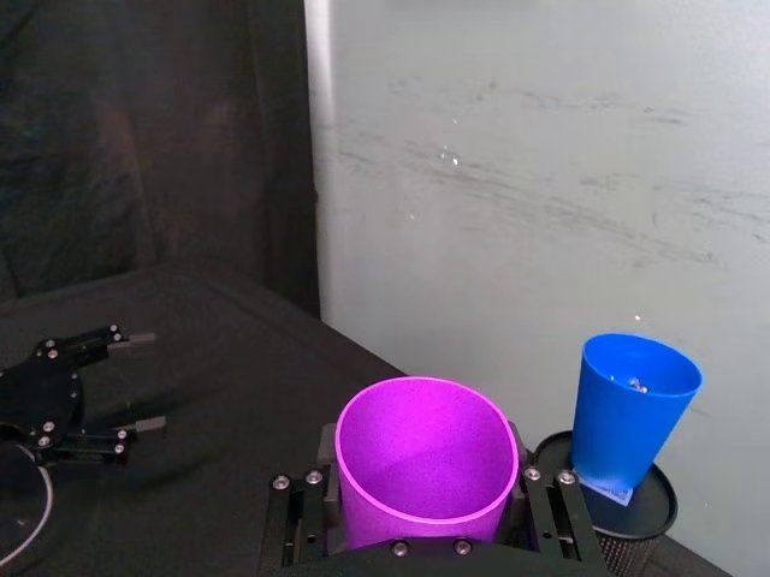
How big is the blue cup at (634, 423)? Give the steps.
Physical span ≈ 9.2 cm
Edges: (626, 489), (645, 338)
Span in pixels = √((645 - 626)² + (489 - 338)²) = 152 px
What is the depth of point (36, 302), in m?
0.65
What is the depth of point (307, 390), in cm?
50.9
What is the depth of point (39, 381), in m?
0.32
